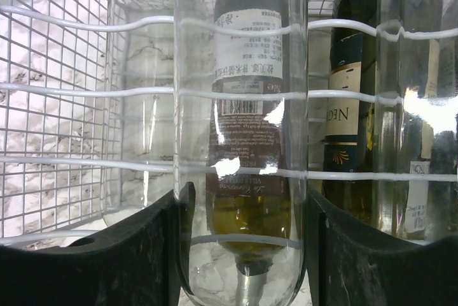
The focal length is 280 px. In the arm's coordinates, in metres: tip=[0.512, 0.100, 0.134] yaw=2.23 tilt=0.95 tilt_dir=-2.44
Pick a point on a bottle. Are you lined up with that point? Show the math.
Bottle: at (350, 111)
Spot straight below the gripper: (247, 189)
Error right in the image ≈ 0.066 m
Error up in the image ≈ 0.050 m
Image right, in the arm's axes = (cos(yaw), sin(yaw)) = (cos(2.23), sin(2.23)) = (-0.612, 0.790)
Image up, in the arm's axes = (-sin(yaw), cos(yaw)) = (-0.790, -0.612)
Move = error right * image right + error up * image up = 0.066 * (-0.612, 0.790) + 0.050 * (-0.790, -0.612) = (-0.080, 0.022) m
New position = tip + move = (0.512, 0.100) + (-0.080, 0.022) = (0.432, 0.122) m
Length of the move = sqrt((-0.080)^2 + 0.022^2) = 0.083 m
Lined up (within 0.02 m)? 0.083 >= 0.02, so no
